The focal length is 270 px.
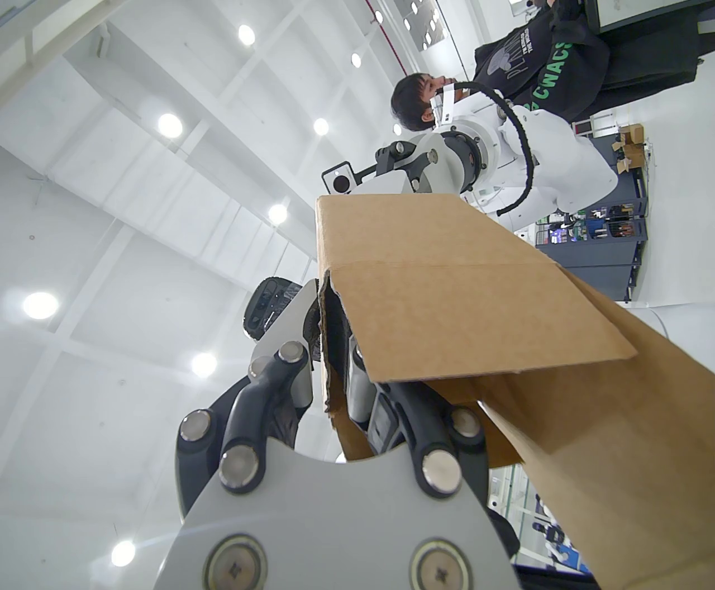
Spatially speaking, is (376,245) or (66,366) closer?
(376,245)

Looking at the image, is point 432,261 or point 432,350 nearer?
point 432,350

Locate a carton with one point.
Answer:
(447,291)

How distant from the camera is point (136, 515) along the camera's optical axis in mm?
4893

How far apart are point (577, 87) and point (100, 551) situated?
8167 mm

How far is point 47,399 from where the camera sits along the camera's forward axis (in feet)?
14.056

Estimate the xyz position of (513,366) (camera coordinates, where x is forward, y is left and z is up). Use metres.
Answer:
(0.077, -0.050, -0.023)

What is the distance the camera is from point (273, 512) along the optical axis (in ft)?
0.191

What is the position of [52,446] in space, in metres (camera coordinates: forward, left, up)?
(4.232, 4.918, -2.657)

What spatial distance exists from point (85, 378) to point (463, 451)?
265.07 inches

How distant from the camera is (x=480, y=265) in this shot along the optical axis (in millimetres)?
107

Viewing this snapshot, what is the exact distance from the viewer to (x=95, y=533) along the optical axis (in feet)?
14.376

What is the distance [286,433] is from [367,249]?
0.241ft

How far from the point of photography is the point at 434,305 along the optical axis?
0.092 meters

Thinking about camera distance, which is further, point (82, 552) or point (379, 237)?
point (82, 552)

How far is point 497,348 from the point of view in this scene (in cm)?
8.1

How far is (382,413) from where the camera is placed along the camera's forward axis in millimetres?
80

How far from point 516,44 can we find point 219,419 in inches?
52.76
